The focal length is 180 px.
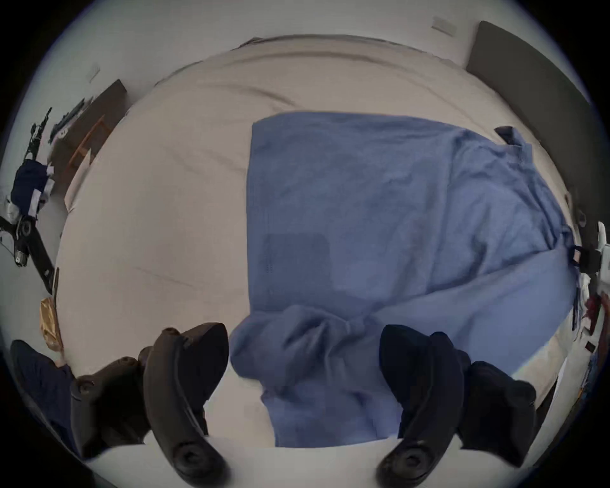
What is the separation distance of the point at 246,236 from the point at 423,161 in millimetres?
204

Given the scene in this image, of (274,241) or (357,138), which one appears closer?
(274,241)

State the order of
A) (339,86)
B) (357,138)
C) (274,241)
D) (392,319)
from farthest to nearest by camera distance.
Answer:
(339,86) > (357,138) > (274,241) > (392,319)

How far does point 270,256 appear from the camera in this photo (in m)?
0.142

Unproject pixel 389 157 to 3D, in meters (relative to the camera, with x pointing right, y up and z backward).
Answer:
(0.090, 0.093, -0.163)

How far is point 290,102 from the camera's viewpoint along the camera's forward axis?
0.211 m

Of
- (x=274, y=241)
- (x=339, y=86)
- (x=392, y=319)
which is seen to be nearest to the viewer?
(x=392, y=319)

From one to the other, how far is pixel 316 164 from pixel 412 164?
0.105 meters

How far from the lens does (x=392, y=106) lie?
19.8 cm

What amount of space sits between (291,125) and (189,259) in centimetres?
18.9

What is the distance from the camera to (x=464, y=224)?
0.133 metres

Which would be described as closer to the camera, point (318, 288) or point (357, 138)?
point (318, 288)

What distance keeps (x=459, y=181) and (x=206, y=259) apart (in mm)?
279

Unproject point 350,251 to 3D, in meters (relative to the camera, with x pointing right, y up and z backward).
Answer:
(0.035, -0.005, -0.137)

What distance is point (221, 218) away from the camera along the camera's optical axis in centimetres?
15.7

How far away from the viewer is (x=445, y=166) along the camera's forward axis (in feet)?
0.519

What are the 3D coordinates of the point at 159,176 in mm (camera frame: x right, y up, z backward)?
(-207, 98, -191)

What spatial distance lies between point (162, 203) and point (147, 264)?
76 millimetres

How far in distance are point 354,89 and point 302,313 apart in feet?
1.085

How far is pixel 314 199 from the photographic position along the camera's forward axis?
15.3 centimetres

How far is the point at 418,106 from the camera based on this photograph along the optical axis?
0.199m

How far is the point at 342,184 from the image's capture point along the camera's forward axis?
156 mm

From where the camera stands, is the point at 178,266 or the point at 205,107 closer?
the point at 178,266
